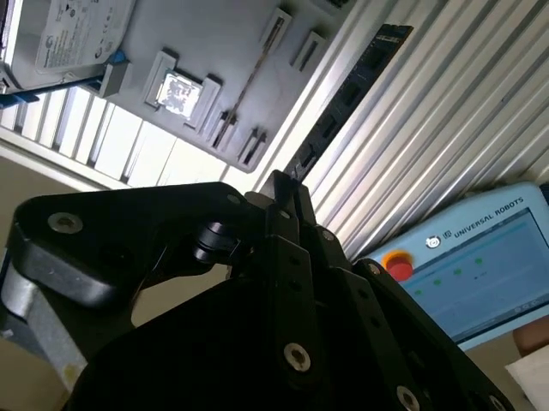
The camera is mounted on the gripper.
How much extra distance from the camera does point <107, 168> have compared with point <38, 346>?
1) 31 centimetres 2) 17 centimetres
1

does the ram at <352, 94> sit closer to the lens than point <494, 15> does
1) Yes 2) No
1

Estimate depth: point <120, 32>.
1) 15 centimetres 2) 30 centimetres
2

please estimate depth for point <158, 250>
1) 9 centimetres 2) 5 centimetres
1

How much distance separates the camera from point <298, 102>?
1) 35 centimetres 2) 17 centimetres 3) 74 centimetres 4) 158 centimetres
1

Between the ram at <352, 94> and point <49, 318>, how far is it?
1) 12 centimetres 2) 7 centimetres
1

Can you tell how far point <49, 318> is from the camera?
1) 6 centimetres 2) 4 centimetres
1

